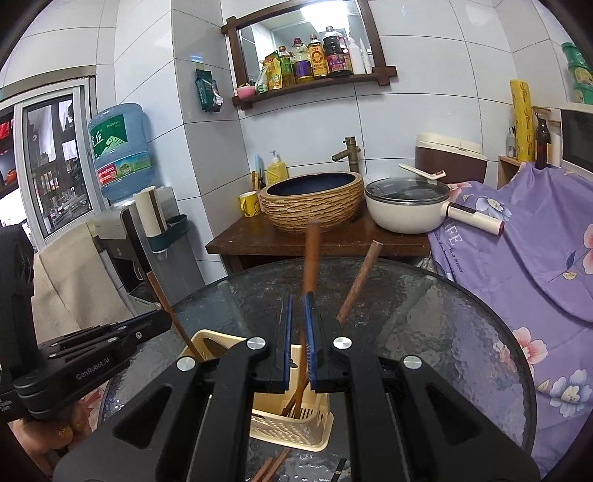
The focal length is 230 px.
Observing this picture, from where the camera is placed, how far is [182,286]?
92.2 cm

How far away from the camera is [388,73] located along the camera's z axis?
703 millimetres

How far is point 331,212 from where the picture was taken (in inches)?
27.63

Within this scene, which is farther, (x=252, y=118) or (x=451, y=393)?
(x=252, y=118)

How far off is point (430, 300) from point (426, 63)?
97.5cm

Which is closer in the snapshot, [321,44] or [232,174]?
[321,44]

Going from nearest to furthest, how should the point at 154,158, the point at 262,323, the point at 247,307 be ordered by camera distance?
the point at 262,323 < the point at 247,307 < the point at 154,158

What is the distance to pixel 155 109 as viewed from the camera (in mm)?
707

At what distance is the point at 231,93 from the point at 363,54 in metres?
0.665

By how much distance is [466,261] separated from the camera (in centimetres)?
50.4

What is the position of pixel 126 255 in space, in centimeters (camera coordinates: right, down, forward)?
(-68.5, 6.6, 73.2)

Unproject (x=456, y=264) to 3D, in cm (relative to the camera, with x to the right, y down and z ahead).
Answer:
(44.6, 7.0, 52.0)

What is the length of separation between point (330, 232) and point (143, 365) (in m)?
0.658

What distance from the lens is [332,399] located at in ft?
0.853

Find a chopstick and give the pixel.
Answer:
(310, 256)

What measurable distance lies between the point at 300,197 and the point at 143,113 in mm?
814

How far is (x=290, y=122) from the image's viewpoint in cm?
98.2

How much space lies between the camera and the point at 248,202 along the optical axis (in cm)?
103.5
